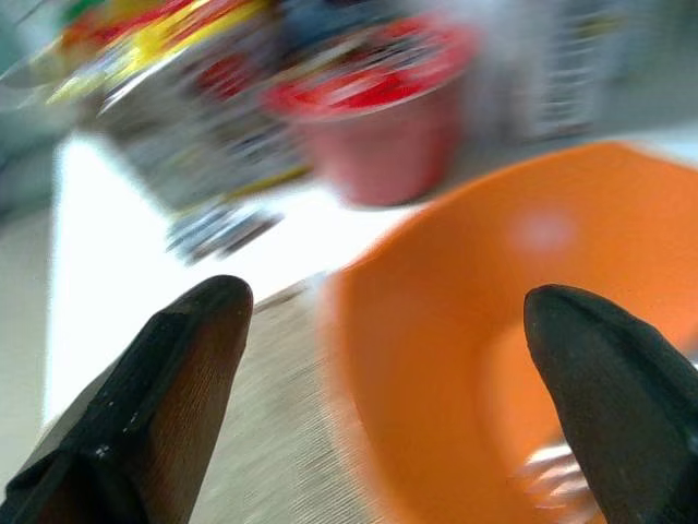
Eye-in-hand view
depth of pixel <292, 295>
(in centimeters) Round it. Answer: 27 centimeters
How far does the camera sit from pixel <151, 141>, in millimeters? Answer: 310 millimeters
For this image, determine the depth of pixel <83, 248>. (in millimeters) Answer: 360 millimeters
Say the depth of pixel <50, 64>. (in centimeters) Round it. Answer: 29 centimeters
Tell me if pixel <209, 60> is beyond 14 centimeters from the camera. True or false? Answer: true
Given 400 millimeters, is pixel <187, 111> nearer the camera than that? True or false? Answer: true
